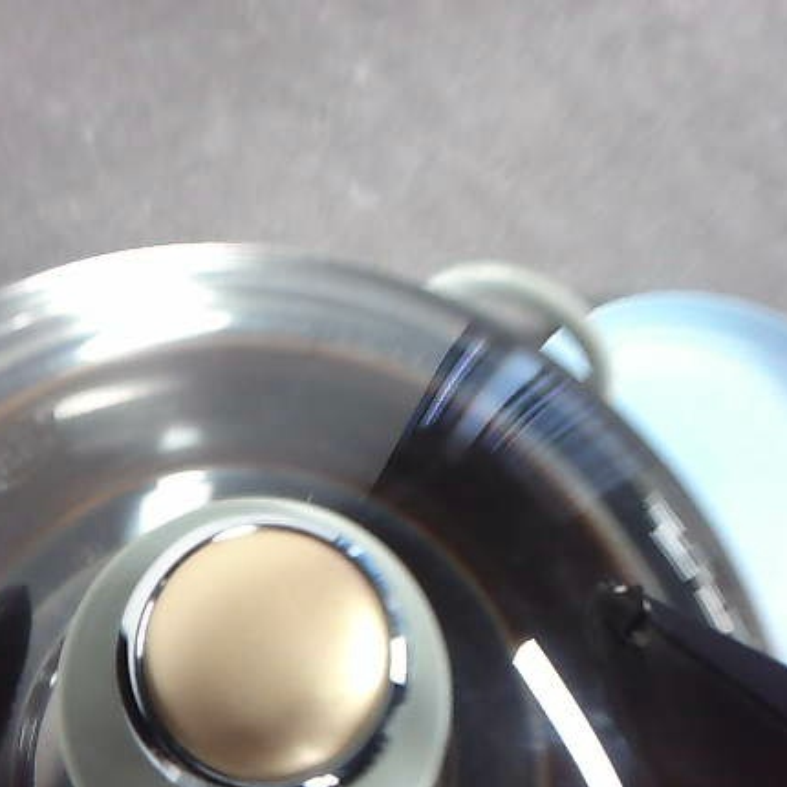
Operator: whats the distance gripper tips -> the lid located at (200, 559)
Robot: 0.8 inches.
